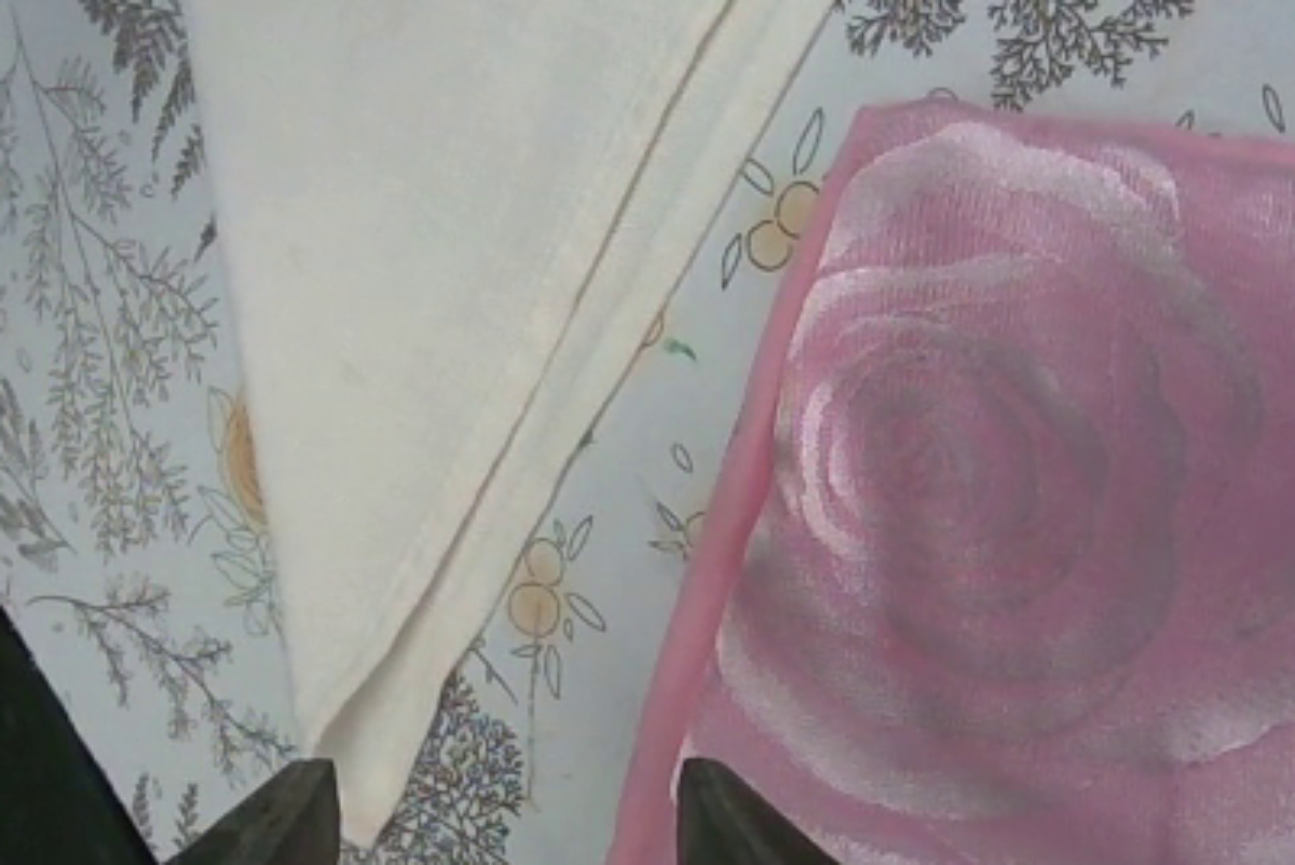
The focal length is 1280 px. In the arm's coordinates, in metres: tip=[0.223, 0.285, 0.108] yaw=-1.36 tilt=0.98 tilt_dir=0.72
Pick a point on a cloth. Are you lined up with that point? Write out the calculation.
Cloth: pixel (1115, 607)
Going straight down, the gripper lands at: (791, 715)
Gap right in the picture ≈ 0.049 m
Gap up in the picture ≈ 0.019 m
Picture right, in the arm's axes = (cos(yaw), sin(yaw)) = (cos(-1.36), sin(-1.36)) = (0.209, -0.978)
Picture up, in the arm's axes = (-sin(yaw), cos(yaw)) = (0.978, 0.209)
Move = gap right × picture right + gap up × picture up = 0.049 × (0.209, -0.978) + 0.019 × (0.978, 0.209) = (0.029, -0.044) m
New position = tip + move = (0.223, 0.285) + (0.029, -0.044) = (0.252, 0.241) m
Distance to move = √(0.029² + (-0.044)²) = 0.053 m
Lined up (within 0.02 m)? 0.053 ≥ 0.02, so no
